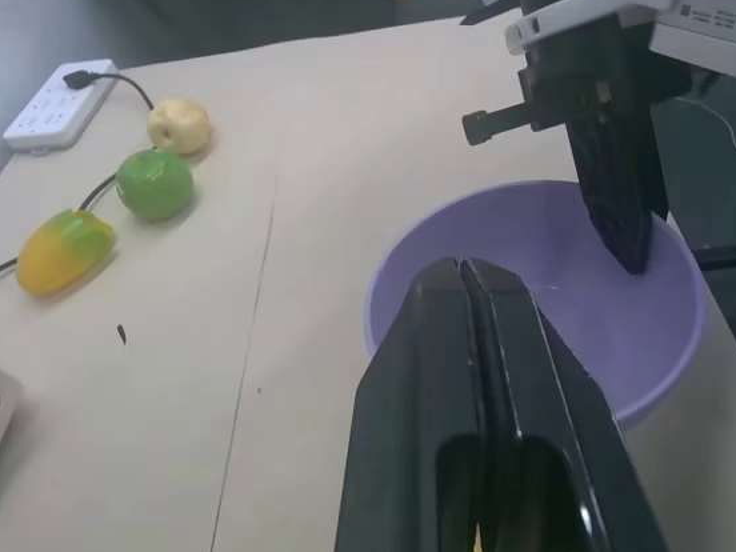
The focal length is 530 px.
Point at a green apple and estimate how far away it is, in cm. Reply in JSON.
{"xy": [152, 179], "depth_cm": 49.6}
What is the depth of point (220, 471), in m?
0.34
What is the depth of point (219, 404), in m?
0.37
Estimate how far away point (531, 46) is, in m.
0.20
